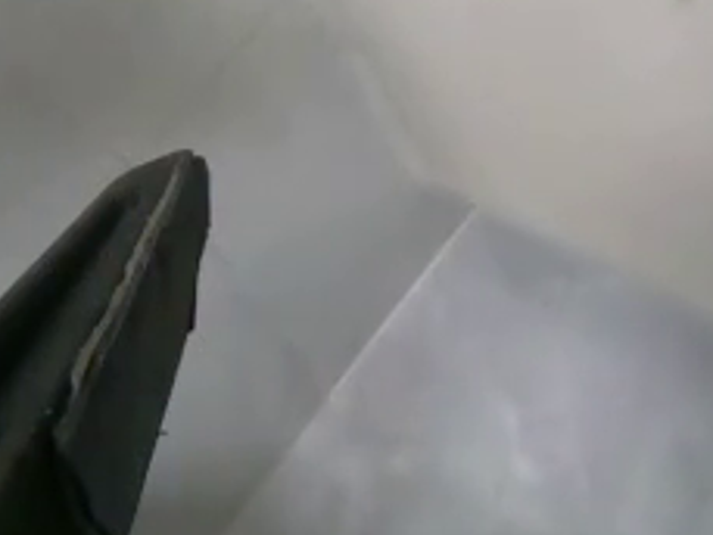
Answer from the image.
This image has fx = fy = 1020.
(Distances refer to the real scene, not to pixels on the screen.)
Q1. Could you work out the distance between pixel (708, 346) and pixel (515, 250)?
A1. Estimated: 24.1 centimeters.

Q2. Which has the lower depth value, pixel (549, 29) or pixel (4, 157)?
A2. That's pixel (549, 29).

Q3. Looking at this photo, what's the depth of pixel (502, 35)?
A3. The camera is 61.4 centimeters from pixel (502, 35).

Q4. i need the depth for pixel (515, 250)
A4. 110.1 centimeters.

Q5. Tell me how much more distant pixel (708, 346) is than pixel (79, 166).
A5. Roughly 21.7 centimeters.

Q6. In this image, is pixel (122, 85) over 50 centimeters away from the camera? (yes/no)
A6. yes

